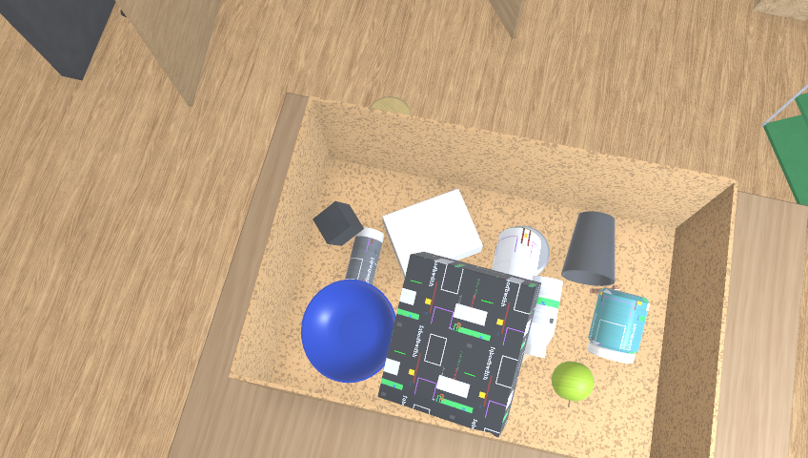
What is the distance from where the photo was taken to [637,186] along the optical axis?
39.54 inches

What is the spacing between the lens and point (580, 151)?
3.079 feet

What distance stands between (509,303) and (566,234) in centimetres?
34.7

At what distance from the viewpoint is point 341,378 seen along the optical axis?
1003 millimetres

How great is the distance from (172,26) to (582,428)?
1637 millimetres

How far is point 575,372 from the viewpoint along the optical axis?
39.64 inches

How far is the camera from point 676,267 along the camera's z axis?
1.09 m

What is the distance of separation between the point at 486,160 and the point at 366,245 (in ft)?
0.76

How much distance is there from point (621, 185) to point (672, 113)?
1.36 metres

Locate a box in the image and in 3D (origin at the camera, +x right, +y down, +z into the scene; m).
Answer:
(433,229), at (0.046, 0.001, 1.094)

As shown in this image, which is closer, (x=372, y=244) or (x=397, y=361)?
(x=397, y=361)

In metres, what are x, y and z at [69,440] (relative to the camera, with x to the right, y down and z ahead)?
(-0.959, 0.604, 1.958)

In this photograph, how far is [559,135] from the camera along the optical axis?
2205mm

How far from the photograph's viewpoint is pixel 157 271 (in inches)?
82.52

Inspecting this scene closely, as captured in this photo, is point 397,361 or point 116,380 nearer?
point 397,361

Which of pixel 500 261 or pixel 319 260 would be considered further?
pixel 319 260

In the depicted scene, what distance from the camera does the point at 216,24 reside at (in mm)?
2342

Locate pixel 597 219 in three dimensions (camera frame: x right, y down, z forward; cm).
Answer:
(30.1, -1.4, 106.2)

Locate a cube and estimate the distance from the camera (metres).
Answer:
(337, 223), 1.057 metres
